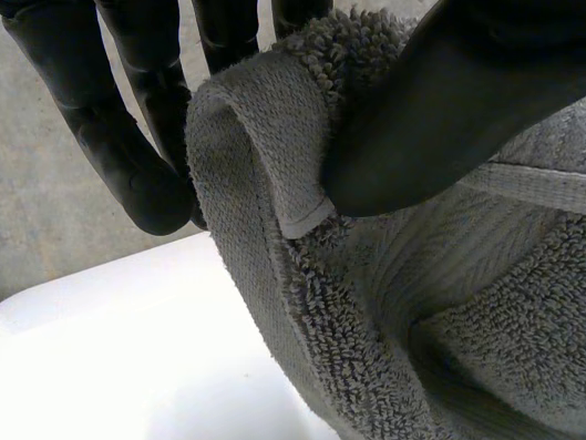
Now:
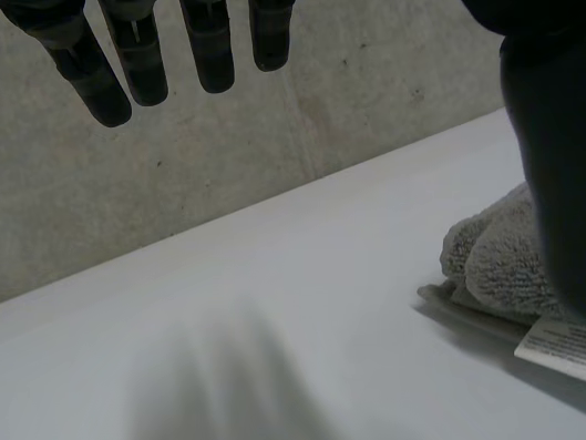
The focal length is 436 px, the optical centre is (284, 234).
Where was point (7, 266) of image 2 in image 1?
[69, 245]
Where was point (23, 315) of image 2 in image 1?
[83, 292]
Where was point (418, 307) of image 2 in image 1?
moved
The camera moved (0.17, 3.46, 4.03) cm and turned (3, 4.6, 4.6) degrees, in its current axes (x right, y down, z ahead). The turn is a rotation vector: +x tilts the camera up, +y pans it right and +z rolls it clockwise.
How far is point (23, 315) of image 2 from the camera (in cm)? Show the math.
Same point in image 1: (83, 292)
Lens distortion: small
Without the rotation = (83, 292) rotated by (-3, -4.6, -4.6) degrees = (43, 337)
Parallax in y = 337 − 315 = 22 px
Pixels from centre = 337 − 234 = 103 px
Depth = (focal length × move down − pixels from centre × move ahead) ÷ parallax = (436 × 3.46 − 103 × 4.03) ÷ 22 = (1508.56 − 415.09) ÷ 22 = 1093.47 ÷ 22 = 49.7 cm
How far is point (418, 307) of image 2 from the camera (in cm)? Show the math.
Same point in image 1: it moved, so can't triangulate
Depth ≈ 25.8 cm
